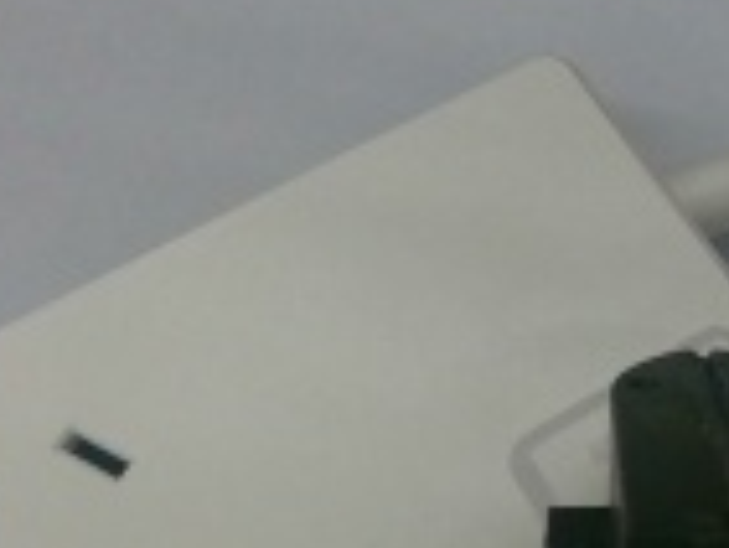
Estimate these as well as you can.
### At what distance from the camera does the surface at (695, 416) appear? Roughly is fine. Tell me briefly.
9 cm, roughly.

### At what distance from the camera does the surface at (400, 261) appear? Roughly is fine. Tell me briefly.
13 cm, roughly.

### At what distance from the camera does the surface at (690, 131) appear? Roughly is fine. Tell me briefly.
16 cm, roughly.

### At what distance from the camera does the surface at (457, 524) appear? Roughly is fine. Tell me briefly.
12 cm, roughly.

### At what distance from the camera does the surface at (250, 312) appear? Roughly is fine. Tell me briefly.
13 cm, roughly.

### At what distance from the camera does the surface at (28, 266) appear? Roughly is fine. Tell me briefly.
17 cm, roughly.

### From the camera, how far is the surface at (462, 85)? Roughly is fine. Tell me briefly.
Its depth is about 17 cm.

